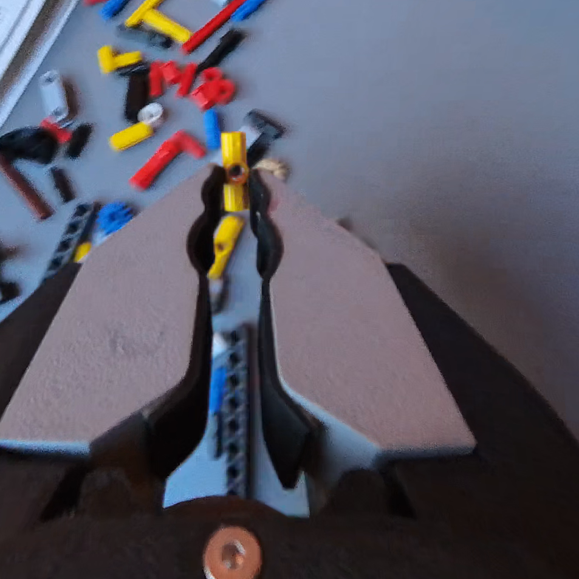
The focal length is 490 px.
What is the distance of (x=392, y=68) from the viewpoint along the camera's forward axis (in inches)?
7.89

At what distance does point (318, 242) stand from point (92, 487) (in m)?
0.061

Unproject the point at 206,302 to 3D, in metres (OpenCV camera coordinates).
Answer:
(-0.016, 0.002, 0.090)

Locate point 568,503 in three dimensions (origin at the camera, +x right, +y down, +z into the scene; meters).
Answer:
(0.032, 0.024, 0.067)

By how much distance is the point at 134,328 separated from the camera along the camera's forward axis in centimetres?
8.1

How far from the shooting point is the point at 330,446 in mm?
72

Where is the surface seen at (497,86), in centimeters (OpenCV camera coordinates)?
(8.5, -8.5, 20.1)

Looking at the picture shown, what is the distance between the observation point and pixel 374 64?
200 mm

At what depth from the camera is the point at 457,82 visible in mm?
201

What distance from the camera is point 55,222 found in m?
0.199

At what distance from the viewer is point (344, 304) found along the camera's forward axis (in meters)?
0.089

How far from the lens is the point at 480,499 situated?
0.216ft

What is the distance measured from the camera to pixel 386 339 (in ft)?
0.274
